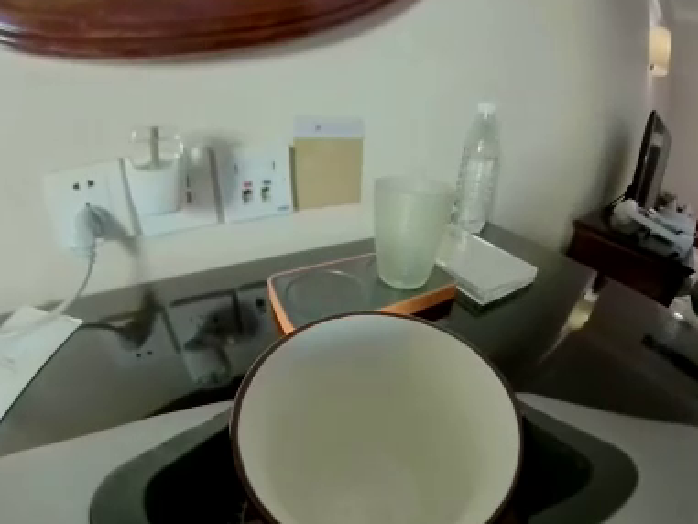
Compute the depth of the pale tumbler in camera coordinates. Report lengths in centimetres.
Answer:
About 23cm.
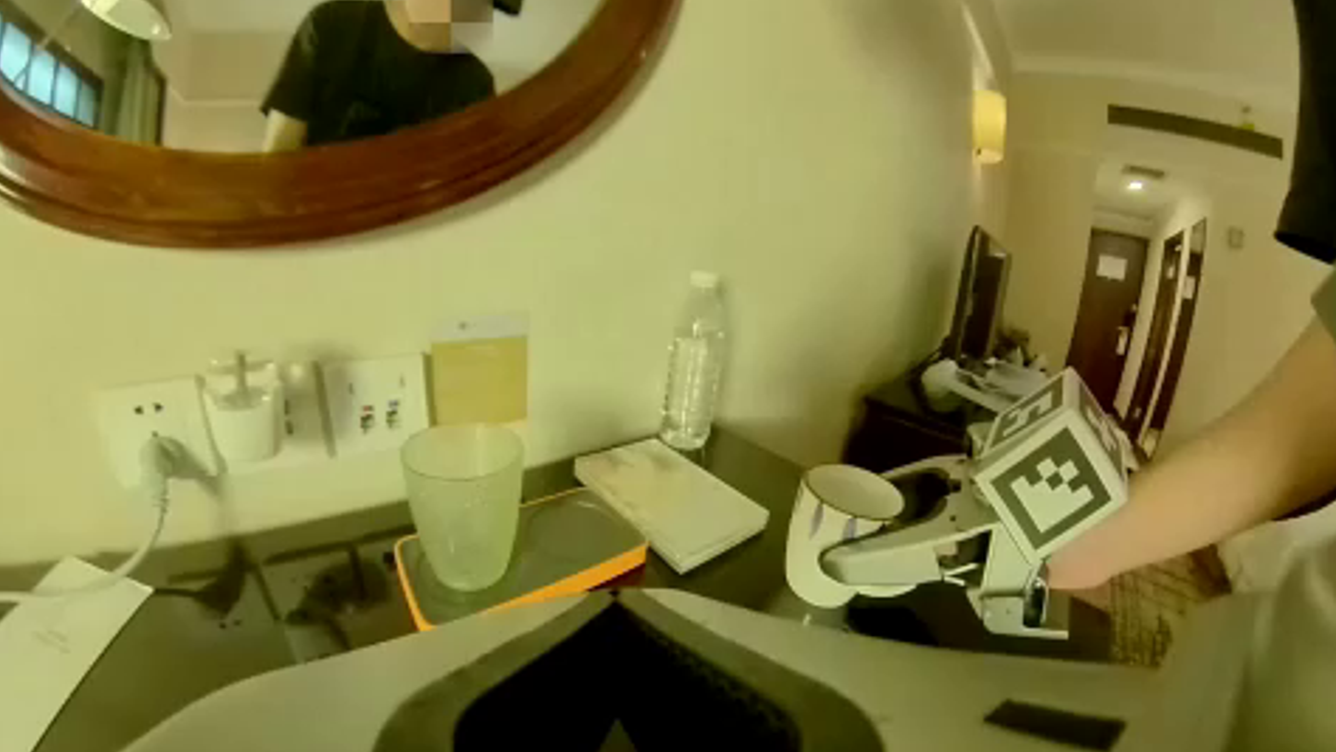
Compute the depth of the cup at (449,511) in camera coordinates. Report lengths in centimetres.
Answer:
About 24cm.
